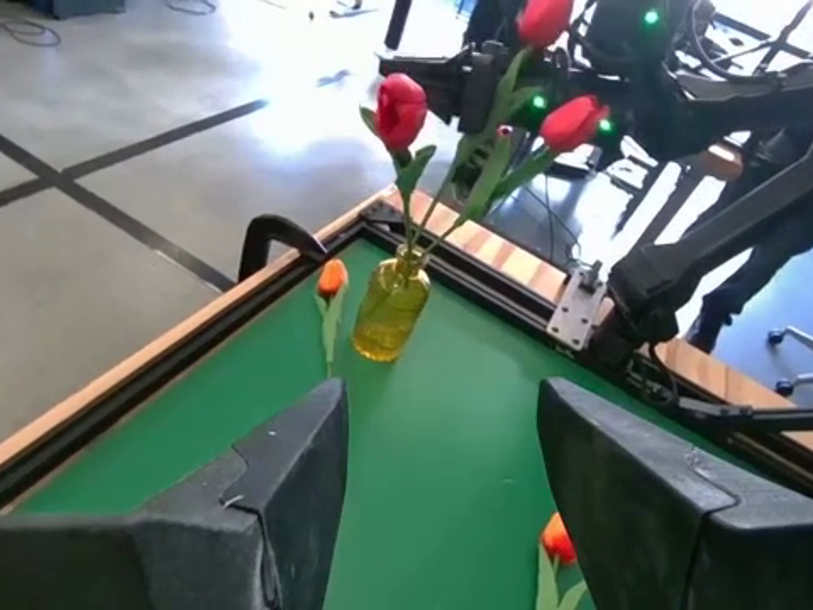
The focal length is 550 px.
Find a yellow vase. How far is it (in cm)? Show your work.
Position in the image: (397, 293)
Endpoints: (366, 294), (419, 313)
Size in the image = √((419 - 366)² + (313 - 294)²) = 56 px
Actual size ≈ 5.8 cm
Distance from the camera = focal length · actual size / size in the image = 550 · 5.8 / 56 = 57.0 cm
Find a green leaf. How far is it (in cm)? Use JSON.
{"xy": [547, 573], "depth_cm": 46.5}
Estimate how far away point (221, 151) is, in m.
2.40
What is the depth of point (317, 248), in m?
0.66
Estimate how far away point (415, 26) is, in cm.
415.3
